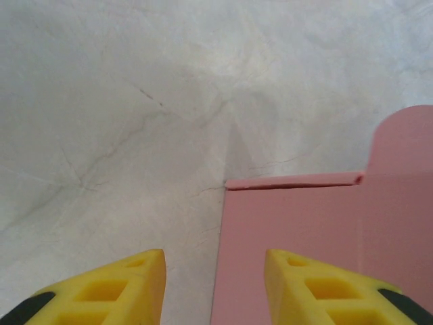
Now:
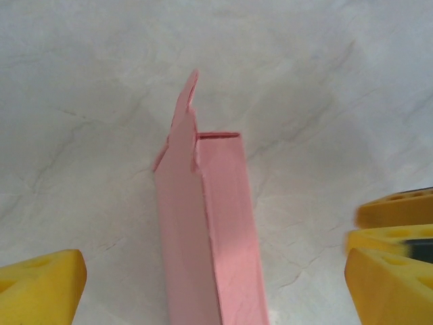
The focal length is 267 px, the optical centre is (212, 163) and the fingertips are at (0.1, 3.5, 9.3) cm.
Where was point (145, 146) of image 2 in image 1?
[219, 160]
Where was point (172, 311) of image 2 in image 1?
out of view
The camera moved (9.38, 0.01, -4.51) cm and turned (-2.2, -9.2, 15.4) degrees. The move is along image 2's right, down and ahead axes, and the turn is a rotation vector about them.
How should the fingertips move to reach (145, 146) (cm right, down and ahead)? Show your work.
Match in image 1: (219, 160)
Lens distortion: small
With the camera's turn undone = (219, 160) rotated by (2.2, 9.2, -15.4) degrees = (260, 142)
Shift in x = 260 - 145 = 115 px
Pixels from centre = 260 - 212 = 48 px
Depth = (focal length * move right - pixels from centre * move ahead) / shift = (267 * 9.38 - 48 * (-4.51)) / 115 = (2504.46 - (-216.48)) / 115 = 2720.94 / 115 = 23.7 cm
Right of the camera = (x - centre x) * depth / focal length = (145 - 212) * 23.7 / 267 = -5.9 cm
Down from the camera = (y - centre y) * depth / focal length = (146 - 163) * 23.7 / 267 = -1.5 cm
Offset = (right, down, depth) - fingertips = (-5.9, -1.5, 23.7) - (0.1, 3.5, 9.3) = (-6.0, -5.0, 14.4) cm
Is that point where the fingertips would close? no
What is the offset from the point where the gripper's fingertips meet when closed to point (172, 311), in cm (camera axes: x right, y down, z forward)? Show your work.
Match in image 1: out of view, so can't triangulate
Estimated depth ~ 21.0 cm
Right of the camera ~ -3.2 cm
Down from the camera ~ 11.8 cm
Offset = (right, down, depth) - fingertips = (-3.2, 11.8, 21.0) - (0.1, 3.5, 9.3) = (-3.3, 8.3, 11.7) cm
Is that point where the fingertips would close? no
